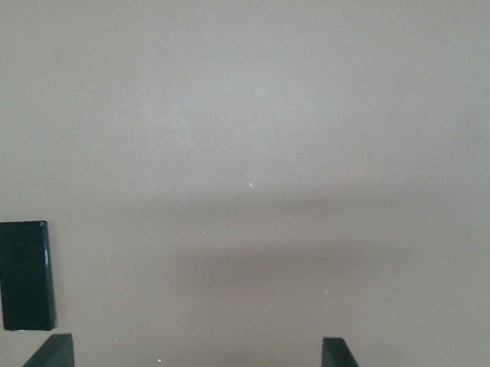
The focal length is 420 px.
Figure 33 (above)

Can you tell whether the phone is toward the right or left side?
left
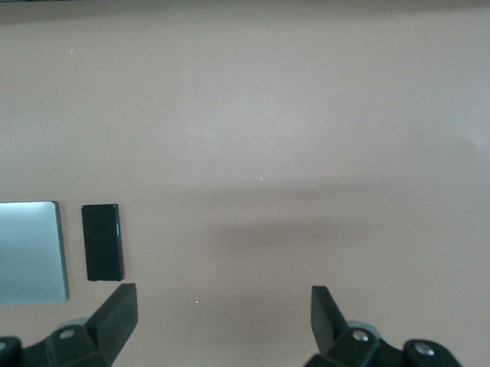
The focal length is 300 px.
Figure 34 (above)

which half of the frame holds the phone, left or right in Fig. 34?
left
